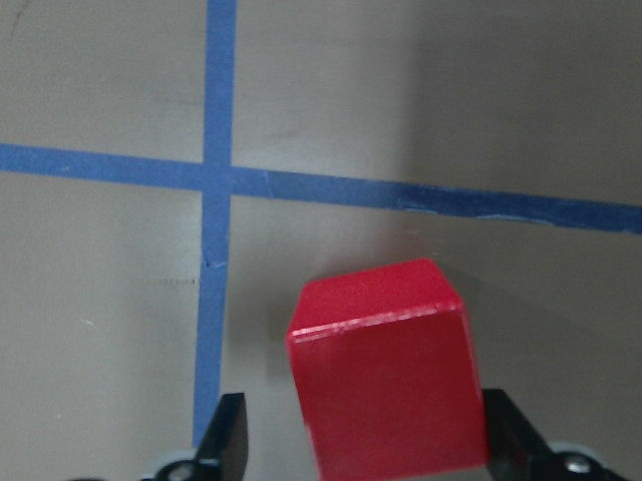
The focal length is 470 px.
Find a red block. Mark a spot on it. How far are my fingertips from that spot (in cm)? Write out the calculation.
Where the fingertips would meet: pixel (359, 409), depth ≈ 16.0 cm
Red block: pixel (379, 348), depth ≈ 12.3 cm
Forward = object depth - fingertip depth = 12.3 - 16.0 = -3.7 cm
Right of the fingertips ≈ 0.2 cm
Down from the fingertips ≈ -2.9 cm
Straight-line distance = √(forward² + right² + down²) = √((-3.7)² + 0.2² + (-2.9)²) = 4.7 cm
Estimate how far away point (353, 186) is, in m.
0.165
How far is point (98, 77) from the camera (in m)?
0.161
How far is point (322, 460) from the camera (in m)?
0.130
